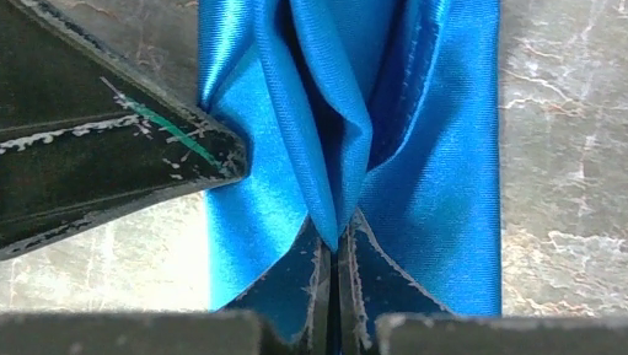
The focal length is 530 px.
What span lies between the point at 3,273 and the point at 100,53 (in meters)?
0.110

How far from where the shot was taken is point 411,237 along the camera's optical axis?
0.154 meters

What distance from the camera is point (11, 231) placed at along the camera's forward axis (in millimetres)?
124

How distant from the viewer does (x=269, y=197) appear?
0.164m

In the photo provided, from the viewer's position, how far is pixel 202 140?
0.497 ft

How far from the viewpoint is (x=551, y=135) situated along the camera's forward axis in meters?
0.150

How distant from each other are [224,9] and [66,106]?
0.054 m

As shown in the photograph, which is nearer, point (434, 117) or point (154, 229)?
point (434, 117)

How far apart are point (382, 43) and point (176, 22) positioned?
70 millimetres

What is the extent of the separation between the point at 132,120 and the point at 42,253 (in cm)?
8.2

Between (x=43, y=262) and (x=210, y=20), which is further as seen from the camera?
(x=43, y=262)

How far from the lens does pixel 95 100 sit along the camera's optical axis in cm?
13.3

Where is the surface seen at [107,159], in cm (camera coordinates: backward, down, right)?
(-13.7, -0.5, -5.2)

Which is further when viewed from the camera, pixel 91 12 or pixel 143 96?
pixel 91 12

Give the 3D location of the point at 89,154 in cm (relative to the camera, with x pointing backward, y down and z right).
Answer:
(-13.4, -0.6, -5.5)

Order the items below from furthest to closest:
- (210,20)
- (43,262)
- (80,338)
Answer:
(43,262)
(210,20)
(80,338)

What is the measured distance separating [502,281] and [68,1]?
16.8cm

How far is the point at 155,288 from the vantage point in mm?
182

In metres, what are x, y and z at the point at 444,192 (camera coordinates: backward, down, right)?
(-0.151, 0.004, 0.038)

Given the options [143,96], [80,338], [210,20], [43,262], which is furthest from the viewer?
[43,262]

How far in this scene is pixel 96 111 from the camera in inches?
5.24

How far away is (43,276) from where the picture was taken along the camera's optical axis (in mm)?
192

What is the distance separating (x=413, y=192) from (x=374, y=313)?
0.079 m
